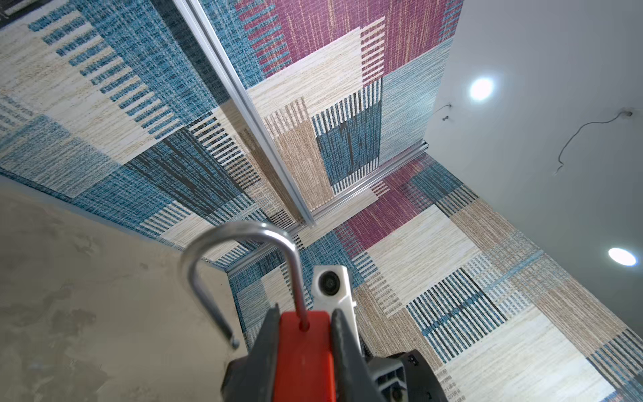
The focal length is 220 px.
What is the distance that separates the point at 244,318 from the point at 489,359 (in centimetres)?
75.7

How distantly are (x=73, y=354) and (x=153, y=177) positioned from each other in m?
0.311

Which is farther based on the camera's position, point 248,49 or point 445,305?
point 445,305

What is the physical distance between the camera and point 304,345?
72 mm

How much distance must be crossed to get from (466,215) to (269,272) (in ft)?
2.447

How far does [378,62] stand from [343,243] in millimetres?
570

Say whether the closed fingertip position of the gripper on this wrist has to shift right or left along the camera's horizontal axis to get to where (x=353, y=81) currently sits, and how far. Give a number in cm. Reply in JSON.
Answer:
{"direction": "right", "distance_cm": 11.2}

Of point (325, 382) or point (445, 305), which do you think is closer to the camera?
point (325, 382)

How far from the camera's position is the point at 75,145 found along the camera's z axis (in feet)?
1.290

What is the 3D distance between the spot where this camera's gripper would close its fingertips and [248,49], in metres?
0.451

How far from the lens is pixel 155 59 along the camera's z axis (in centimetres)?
36.9

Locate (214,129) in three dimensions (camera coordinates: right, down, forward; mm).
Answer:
(-208, -133, 497)

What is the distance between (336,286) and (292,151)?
0.467 meters

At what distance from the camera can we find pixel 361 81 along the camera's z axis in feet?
1.878

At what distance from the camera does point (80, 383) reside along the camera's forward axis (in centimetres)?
30.6

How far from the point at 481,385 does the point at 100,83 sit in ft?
3.378

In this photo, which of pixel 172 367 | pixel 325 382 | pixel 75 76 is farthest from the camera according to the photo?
pixel 172 367

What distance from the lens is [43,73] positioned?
31.9cm

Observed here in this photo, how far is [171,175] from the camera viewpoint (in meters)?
0.523

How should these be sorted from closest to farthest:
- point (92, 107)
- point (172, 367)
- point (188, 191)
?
point (92, 107), point (172, 367), point (188, 191)

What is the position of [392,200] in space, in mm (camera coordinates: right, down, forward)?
(328, 21, 885)

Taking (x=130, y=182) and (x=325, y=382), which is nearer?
(x=325, y=382)

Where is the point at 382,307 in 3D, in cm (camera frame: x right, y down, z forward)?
(23.8, 34.1, 72.5)

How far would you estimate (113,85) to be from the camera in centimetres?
36.5

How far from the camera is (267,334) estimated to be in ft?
0.236

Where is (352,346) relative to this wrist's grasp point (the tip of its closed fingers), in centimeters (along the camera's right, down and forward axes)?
(1.4, -0.9, -2.8)

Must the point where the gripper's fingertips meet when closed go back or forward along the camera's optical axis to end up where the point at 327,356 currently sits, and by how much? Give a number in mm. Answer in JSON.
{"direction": "back", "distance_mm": 26}
